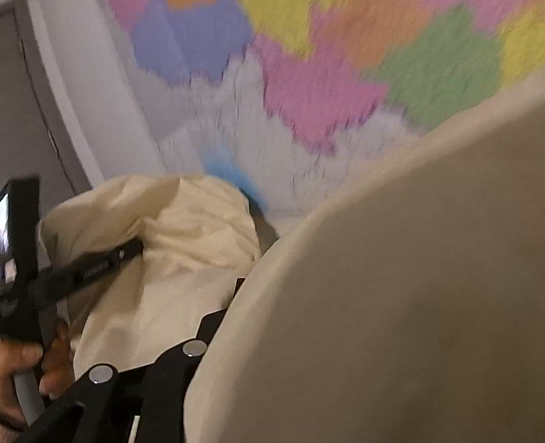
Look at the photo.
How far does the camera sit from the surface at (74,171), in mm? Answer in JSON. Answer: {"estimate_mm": 1068}
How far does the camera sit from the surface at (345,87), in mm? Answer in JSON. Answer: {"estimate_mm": 234}
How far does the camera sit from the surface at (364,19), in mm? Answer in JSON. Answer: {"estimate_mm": 187}
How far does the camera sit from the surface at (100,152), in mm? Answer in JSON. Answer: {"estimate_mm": 867}
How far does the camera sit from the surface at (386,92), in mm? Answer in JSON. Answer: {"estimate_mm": 211}
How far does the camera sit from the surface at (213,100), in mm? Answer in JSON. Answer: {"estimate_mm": 359}
